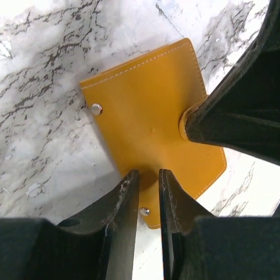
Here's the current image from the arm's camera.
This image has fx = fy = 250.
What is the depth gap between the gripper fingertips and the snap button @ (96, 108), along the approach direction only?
24 mm
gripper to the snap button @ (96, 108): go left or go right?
left
